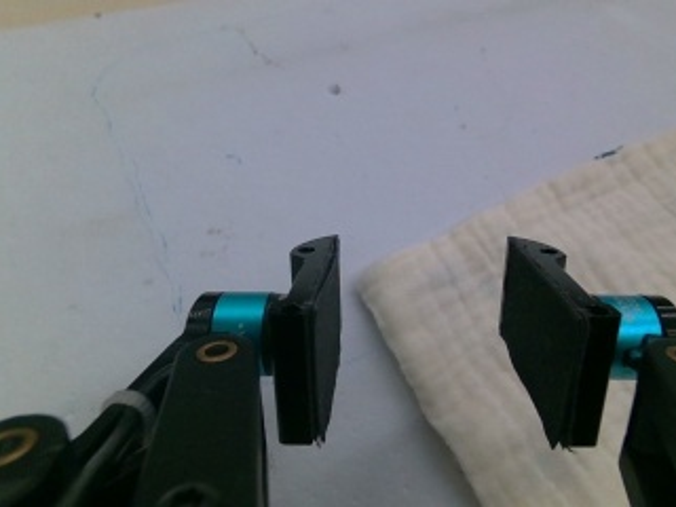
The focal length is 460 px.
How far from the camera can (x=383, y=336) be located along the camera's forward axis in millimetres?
142

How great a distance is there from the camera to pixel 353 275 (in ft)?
0.51

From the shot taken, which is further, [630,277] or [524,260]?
[630,277]

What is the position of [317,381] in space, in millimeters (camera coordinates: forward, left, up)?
(78, 3, -22)

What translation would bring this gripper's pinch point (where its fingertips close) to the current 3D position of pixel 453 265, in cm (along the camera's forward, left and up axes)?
(4.5, -2.1, 0.3)

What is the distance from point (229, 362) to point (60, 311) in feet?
0.34

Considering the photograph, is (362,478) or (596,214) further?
(596,214)

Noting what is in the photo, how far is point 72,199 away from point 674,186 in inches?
9.30

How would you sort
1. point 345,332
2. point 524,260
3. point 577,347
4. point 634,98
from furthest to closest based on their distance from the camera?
point 634,98, point 345,332, point 524,260, point 577,347

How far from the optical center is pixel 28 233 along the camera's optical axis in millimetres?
160

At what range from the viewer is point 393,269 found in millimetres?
156

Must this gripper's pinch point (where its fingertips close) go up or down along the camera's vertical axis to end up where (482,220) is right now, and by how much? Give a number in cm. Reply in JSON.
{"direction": "up", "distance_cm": 2.0}

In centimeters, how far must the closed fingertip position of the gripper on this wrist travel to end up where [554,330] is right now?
3.9

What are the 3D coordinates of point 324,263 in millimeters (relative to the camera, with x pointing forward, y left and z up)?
(91, 3, -2)

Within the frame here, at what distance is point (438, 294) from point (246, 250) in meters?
0.07

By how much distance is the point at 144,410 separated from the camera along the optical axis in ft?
0.22

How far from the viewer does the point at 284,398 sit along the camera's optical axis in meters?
0.08

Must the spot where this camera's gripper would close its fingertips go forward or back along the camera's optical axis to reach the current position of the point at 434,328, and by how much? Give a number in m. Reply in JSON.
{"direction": "forward", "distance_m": 0.032}

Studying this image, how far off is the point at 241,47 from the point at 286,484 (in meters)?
0.19

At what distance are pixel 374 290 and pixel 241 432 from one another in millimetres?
100

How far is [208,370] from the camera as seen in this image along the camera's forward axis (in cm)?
6.5

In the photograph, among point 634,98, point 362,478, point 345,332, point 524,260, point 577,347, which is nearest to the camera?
point 577,347

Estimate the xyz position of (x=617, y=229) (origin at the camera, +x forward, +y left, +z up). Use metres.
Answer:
(0.169, -0.109, 0.009)

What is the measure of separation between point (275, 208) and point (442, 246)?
62mm

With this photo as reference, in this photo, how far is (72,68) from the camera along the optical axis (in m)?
0.21

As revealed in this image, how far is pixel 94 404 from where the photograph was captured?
130 mm

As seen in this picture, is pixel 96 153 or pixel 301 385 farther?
pixel 96 153
